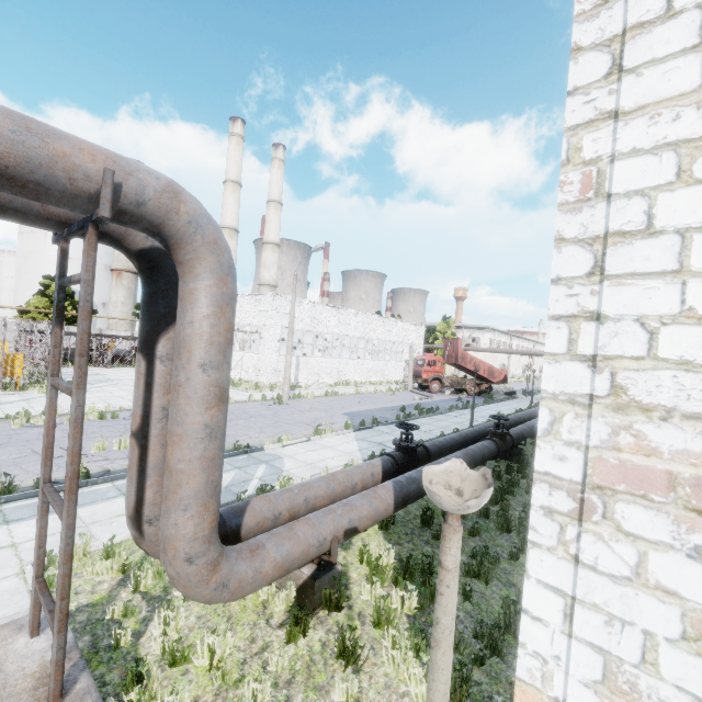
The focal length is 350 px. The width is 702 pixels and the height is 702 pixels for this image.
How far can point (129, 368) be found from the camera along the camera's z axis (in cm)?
3575

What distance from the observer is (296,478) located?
10125mm

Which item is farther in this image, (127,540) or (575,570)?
(127,540)

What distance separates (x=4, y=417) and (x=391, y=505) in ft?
52.2

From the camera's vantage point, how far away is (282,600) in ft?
16.9

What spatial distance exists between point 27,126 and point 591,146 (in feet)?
12.6

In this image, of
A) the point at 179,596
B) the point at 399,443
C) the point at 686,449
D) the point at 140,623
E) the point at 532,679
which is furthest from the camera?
the point at 399,443

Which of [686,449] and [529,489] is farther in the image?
[529,489]

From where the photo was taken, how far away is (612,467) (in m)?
2.14

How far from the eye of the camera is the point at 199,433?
11.7 ft

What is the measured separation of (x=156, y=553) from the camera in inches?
173

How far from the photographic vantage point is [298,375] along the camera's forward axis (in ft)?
105

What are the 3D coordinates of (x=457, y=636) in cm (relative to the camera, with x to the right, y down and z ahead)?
(149, 398, 489)

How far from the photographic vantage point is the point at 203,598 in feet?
12.4

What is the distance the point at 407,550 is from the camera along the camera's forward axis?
22.8 feet

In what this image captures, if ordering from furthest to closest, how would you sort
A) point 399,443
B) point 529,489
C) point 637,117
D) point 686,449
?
point 529,489
point 399,443
point 637,117
point 686,449

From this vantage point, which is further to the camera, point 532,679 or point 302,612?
point 302,612

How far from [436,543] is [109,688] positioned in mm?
5597

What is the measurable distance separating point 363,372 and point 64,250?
118ft

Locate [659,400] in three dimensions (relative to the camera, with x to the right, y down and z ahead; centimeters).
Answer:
(178, 29, 202)

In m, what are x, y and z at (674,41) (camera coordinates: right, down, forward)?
(1.89, -1.81, 2.05)

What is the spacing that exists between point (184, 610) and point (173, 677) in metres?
1.03

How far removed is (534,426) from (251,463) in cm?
1161
